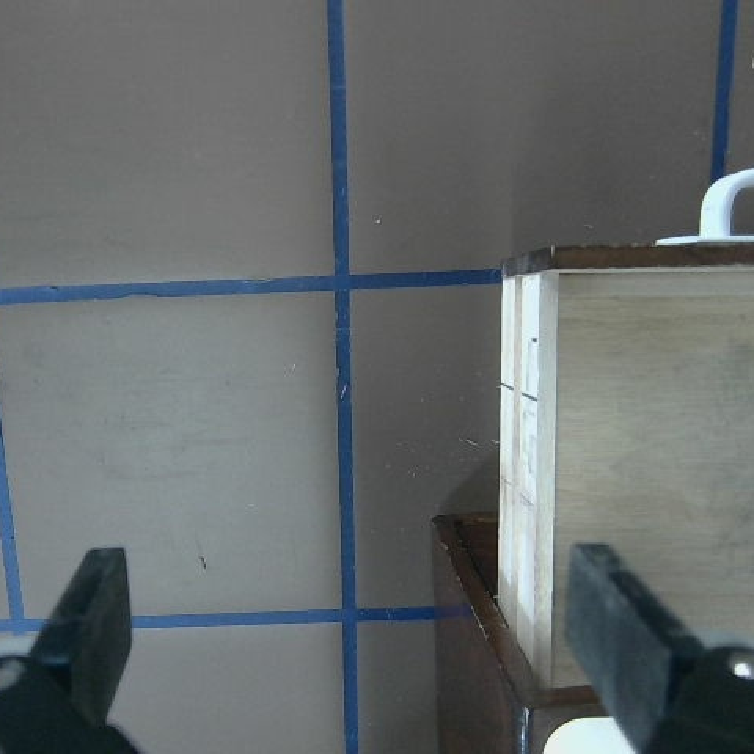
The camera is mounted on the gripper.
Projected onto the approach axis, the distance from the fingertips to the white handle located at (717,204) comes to 192 mm.
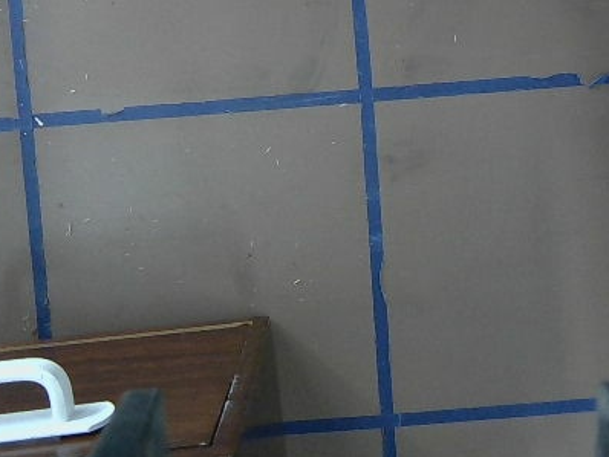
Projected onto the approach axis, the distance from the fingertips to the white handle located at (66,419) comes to 214 mm.
